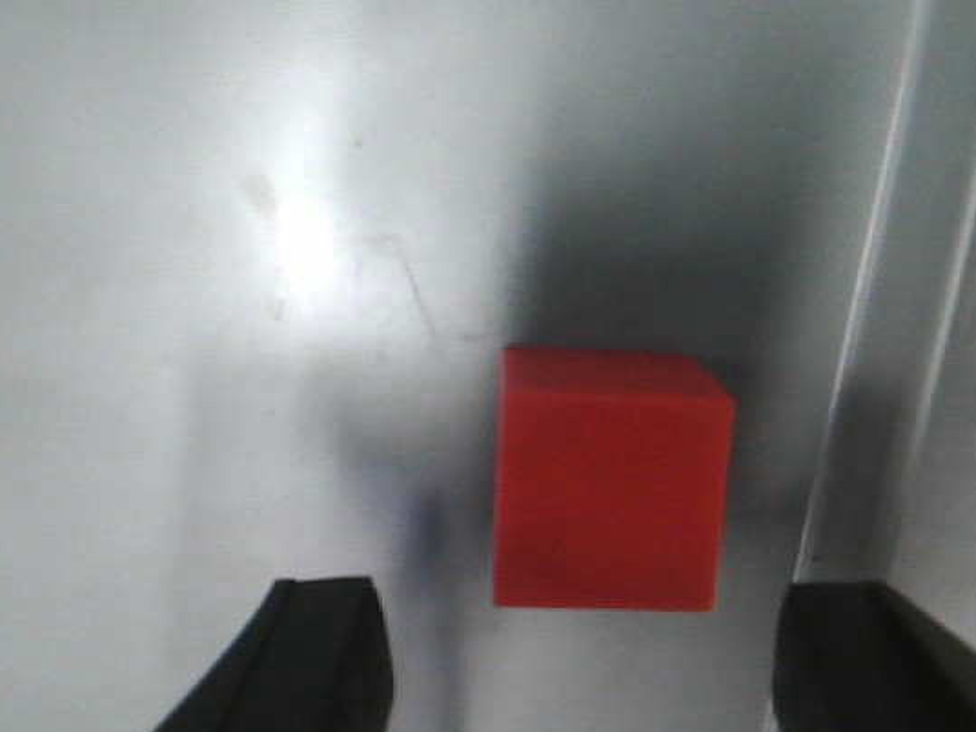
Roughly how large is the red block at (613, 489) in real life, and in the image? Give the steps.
Actual size ≈ 4.3 cm
Edge pixels: (609, 607), (619, 353)
Apparent size = √((619 − 609)² + (607 − 353)²) = 254 px
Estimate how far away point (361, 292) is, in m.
0.15
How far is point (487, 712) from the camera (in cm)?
17.5
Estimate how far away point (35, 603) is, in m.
0.17
